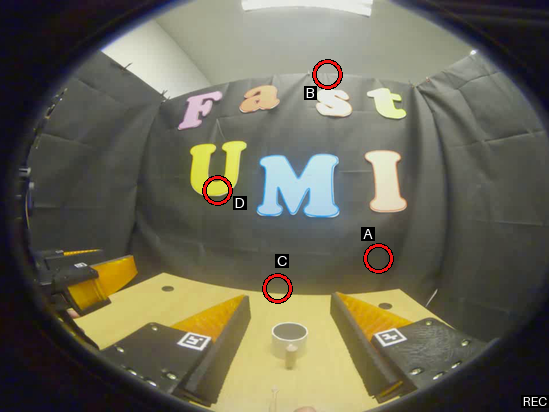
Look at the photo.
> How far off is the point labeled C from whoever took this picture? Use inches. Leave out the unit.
28.8
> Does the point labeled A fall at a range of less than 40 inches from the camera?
Yes
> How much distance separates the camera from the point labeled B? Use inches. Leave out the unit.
34.2
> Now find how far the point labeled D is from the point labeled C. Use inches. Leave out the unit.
22.8
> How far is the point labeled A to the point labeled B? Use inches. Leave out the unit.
50.0
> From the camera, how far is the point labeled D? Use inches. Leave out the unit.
33.7
